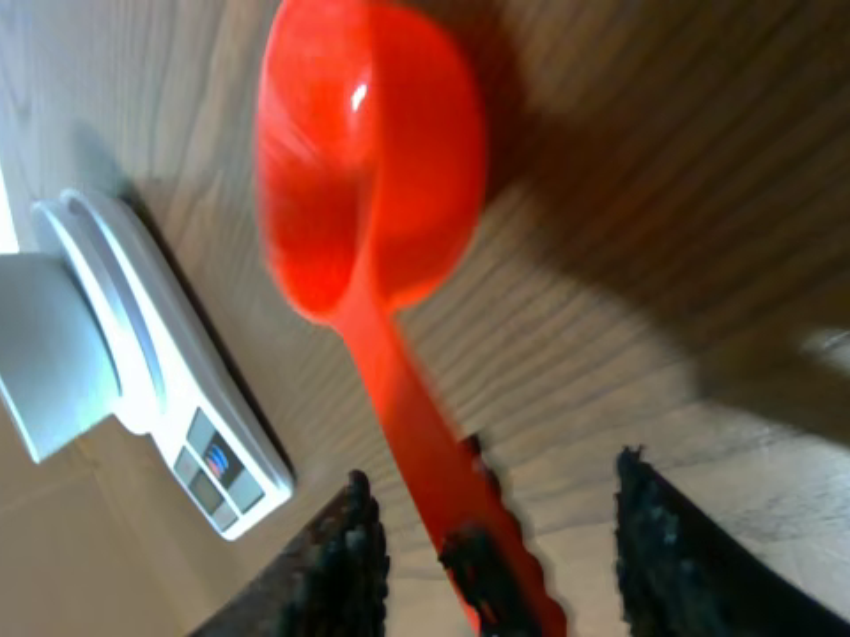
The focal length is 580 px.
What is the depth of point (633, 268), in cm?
11.1
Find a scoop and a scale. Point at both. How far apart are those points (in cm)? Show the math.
Scoop: pixel (340, 177), depth ≈ 12.1 cm
Scale: pixel (98, 345), depth ≈ 29.5 cm
Difference across the image ≈ 17.4 cm
Depth difference = 29.5 − 12.1 = 17.4 cm
Total distance = √(difference across the image² + depth difference²) = √(17.4² + 17.4²) = 24.6 cm
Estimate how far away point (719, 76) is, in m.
0.088
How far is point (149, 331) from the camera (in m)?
0.290
